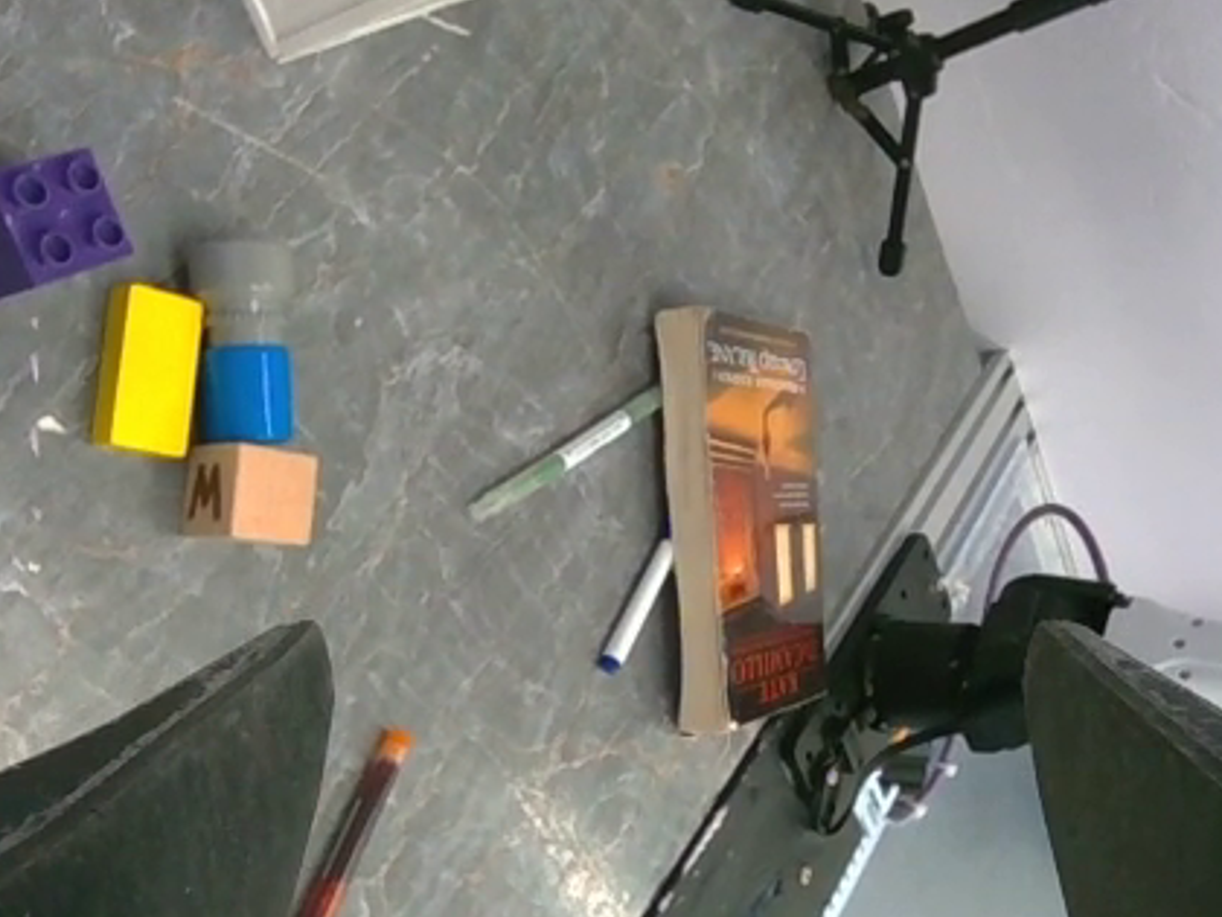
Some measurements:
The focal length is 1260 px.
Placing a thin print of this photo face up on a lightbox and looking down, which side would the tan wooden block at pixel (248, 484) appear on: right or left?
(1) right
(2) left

2

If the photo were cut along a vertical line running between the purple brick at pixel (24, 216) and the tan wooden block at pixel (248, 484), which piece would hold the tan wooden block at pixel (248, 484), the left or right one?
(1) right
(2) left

1

